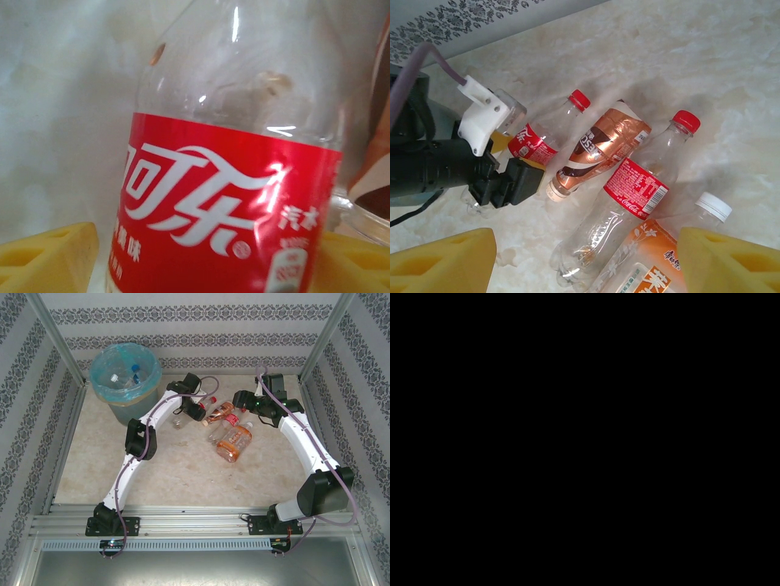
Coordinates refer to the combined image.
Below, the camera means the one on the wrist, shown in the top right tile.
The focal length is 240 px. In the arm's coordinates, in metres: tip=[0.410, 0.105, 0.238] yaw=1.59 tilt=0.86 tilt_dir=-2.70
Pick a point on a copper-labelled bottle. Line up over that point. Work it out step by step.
Copper-labelled bottle: at (600, 150)
Spot straight below the gripper: (654, 231)
Error right in the picture ≈ -0.058 m
Error up in the picture ≈ 0.092 m
Picture right, in the arm's axes = (cos(yaw), sin(yaw)) = (cos(1.59), sin(1.59)) = (-0.019, 1.000)
Picture up, in the arm's axes = (-sin(yaw), cos(yaw)) = (-1.000, -0.019)
Move = error right * picture right + error up * picture up = -0.058 * (-0.019, 1.000) + 0.092 * (-1.000, -0.019) = (-0.091, -0.060) m
Target = tip + move = (0.410, 0.105) + (-0.091, -0.060) = (0.319, 0.045) m
Length of the move = sqrt((-0.091)^2 + (-0.060)^2) = 0.109 m
Lined up already (within 0.02 m)? 0.109 >= 0.02, so no
